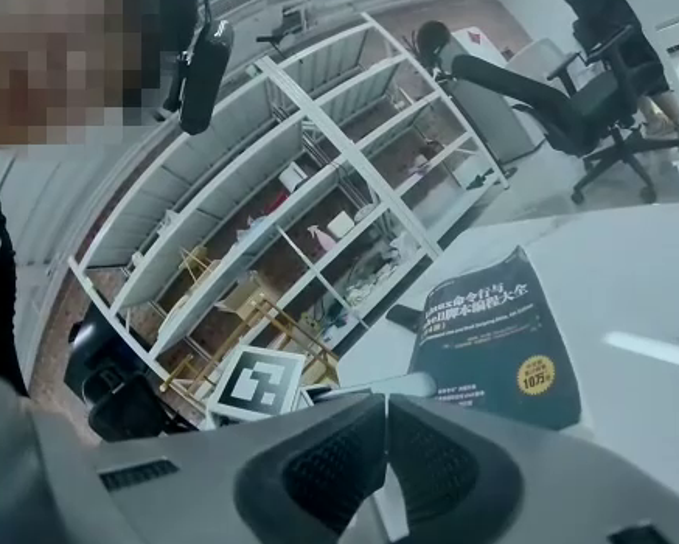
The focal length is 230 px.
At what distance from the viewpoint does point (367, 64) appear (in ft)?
6.26

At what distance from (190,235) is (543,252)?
6.673 feet

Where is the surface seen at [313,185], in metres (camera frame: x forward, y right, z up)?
(1.463, -0.176, 0.542)

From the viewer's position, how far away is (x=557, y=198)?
103.7 centimetres

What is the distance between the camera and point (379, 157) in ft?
6.93

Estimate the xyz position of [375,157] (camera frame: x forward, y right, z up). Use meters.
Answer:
(2.107, 0.310, 1.094)

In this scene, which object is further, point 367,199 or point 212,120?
point 367,199

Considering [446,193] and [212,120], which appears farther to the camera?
[446,193]

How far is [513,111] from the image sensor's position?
1652 millimetres

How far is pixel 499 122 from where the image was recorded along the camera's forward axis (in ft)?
6.10

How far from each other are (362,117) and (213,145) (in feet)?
4.46

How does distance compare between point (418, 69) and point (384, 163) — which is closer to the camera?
point (418, 69)

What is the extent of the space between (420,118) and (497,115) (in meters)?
0.83

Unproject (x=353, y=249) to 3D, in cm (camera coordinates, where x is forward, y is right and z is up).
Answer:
(213.3, 12.3, 20.6)

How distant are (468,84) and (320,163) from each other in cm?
174.4

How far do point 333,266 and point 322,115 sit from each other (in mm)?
1203

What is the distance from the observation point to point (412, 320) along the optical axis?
0.42 metres

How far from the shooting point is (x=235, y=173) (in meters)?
1.49

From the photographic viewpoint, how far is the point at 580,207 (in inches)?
32.89

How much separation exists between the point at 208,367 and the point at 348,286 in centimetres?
114.4

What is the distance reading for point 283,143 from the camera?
5.341 ft
